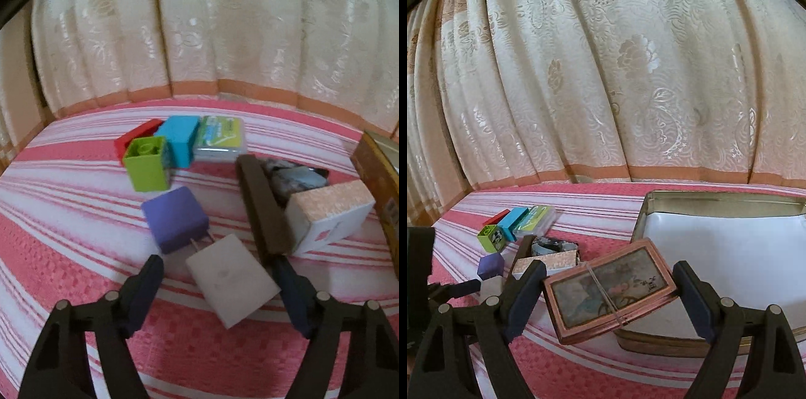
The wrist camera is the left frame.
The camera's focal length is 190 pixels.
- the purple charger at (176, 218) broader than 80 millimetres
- No
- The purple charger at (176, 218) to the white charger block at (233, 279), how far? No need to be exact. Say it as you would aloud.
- Fifty-five millimetres
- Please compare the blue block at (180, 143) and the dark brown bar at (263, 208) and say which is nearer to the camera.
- The dark brown bar
